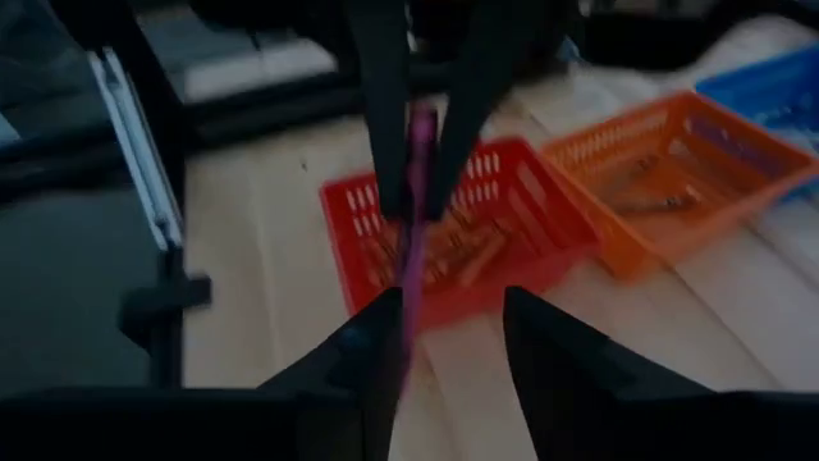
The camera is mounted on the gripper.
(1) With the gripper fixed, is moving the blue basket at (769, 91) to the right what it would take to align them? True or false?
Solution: False
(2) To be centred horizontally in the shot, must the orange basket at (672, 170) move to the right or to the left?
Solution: Left
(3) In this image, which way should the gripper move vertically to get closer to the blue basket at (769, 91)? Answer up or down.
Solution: Up
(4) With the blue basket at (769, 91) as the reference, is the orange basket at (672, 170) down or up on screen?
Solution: Down
